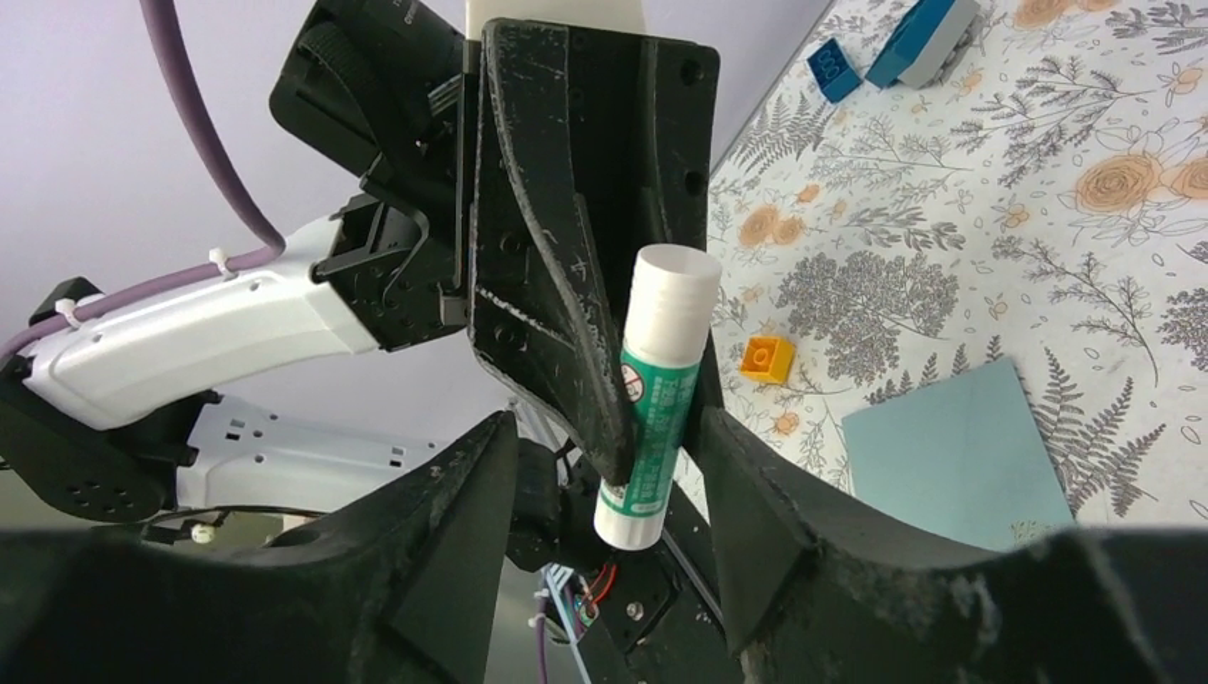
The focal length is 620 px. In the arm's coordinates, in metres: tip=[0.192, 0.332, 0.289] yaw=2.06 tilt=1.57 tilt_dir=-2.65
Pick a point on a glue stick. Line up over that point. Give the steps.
Glue stick: at (677, 271)
Going straight down, the gripper lands at: (606, 424)
Error right in the picture: about 0.035 m
Error up in the picture: about 0.017 m
Picture right, in the arm's axes = (cos(yaw), sin(yaw)) = (cos(2.06), sin(2.06)) = (-0.470, 0.883)
Picture up, in the arm's axes = (-sin(yaw), cos(yaw)) = (-0.883, -0.470)
Move = error right * picture right + error up * picture up = 0.035 * (-0.470, 0.883) + 0.017 * (-0.883, -0.470) = (-0.031, 0.023) m
New position = tip + move = (0.192, 0.332) + (-0.031, 0.023) = (0.161, 0.355) m
Distance to move = sqrt((-0.031)^2 + 0.023^2) = 0.039 m
Already lined up (within 0.02 m)? 0.039 >= 0.02, so no
